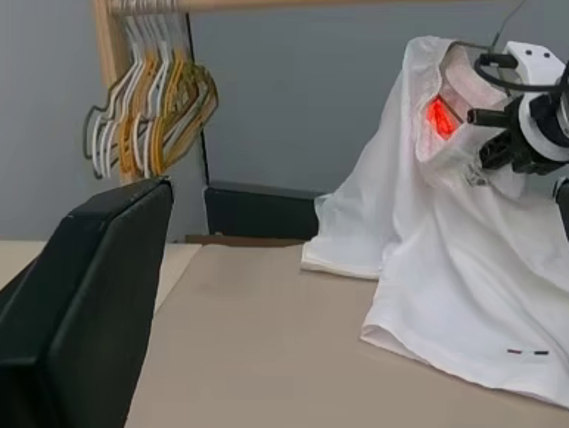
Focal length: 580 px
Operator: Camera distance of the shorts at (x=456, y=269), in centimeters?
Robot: 61.8 cm
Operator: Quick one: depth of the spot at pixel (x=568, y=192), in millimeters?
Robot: 102 mm
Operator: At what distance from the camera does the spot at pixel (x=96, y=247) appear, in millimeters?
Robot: 74 mm
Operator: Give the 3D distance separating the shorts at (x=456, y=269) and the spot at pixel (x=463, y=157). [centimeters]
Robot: 12.1 cm
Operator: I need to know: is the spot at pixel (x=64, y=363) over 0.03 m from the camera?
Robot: yes
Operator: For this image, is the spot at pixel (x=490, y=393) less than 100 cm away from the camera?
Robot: yes
